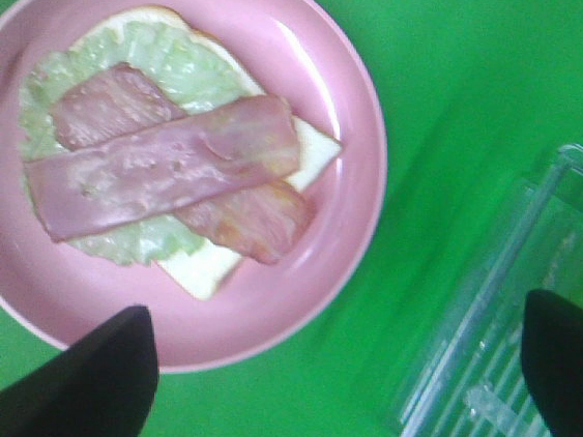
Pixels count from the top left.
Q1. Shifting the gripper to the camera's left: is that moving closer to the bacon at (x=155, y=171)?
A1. Yes

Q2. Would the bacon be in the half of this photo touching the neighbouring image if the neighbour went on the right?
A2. No

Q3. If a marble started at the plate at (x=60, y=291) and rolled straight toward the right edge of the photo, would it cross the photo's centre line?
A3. Yes

